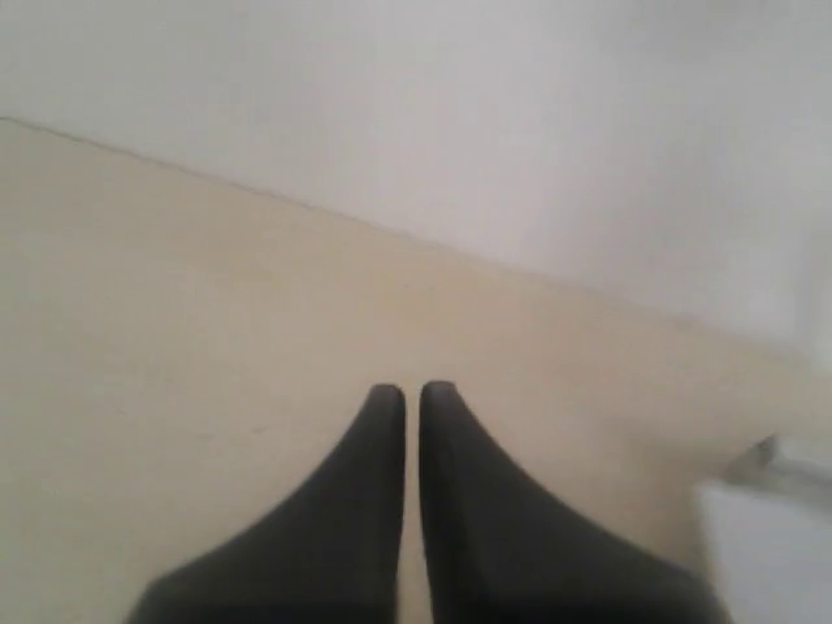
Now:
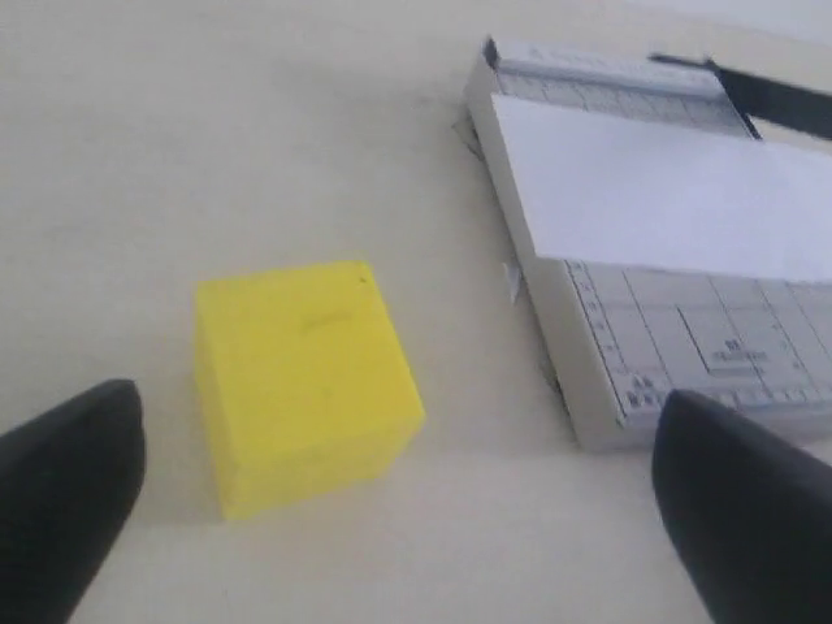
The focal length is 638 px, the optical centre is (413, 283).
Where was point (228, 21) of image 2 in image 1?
[567, 361]
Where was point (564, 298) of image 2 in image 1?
out of view
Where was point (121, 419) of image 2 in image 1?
on the gripper
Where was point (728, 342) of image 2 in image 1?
out of view
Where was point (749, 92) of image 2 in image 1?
out of view
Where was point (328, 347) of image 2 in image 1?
out of view
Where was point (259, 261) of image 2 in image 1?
hidden
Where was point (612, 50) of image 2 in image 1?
out of view
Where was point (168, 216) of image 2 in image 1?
hidden
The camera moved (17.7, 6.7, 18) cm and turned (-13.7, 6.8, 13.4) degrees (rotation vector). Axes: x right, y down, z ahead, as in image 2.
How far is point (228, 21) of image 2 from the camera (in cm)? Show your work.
In image 1: (567, 361)
Lens distortion: small
With the camera's turn undone = (567, 361) rotated by (13.7, -6.8, -13.4) degrees = (486, 180)
Shift in x = 486 - 228 = 258 px
Pixels from centre = 486 - 413 = 73 px
Depth = (focal length * move right - pixels from centre * move ahead) / shift = (638 * 17.7 - 73 * 18) / 258 = (11292.6 - 1314) / 258 = 9978.6 / 258 = 38.7 cm
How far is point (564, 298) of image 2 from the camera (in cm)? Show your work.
In image 1: out of view, so can't triangulate
Depth ~ 29.1 cm
